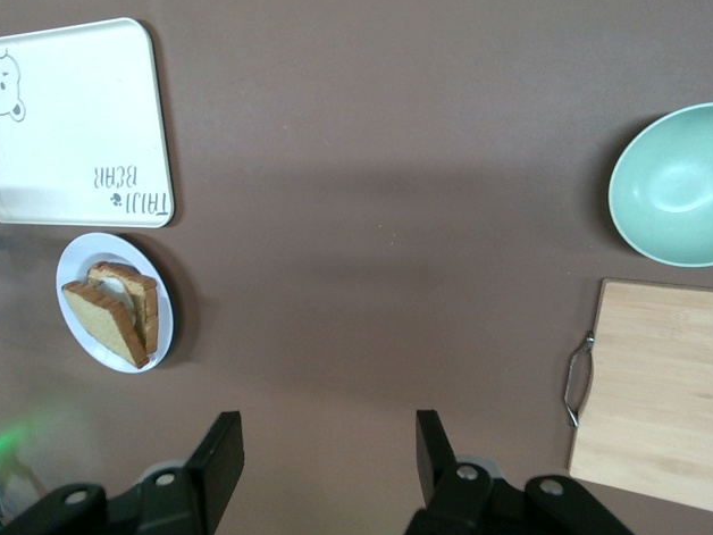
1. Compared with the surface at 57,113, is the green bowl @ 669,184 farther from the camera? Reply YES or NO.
NO
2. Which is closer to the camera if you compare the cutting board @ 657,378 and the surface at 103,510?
surface at 103,510
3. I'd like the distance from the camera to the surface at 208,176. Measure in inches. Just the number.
22.6
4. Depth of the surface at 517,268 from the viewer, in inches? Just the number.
18.6
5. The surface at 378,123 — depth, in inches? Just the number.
18.9
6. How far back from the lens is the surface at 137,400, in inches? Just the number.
29.1
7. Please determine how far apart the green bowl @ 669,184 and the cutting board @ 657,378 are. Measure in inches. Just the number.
7.7
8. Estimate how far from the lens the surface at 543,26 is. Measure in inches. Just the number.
16.0
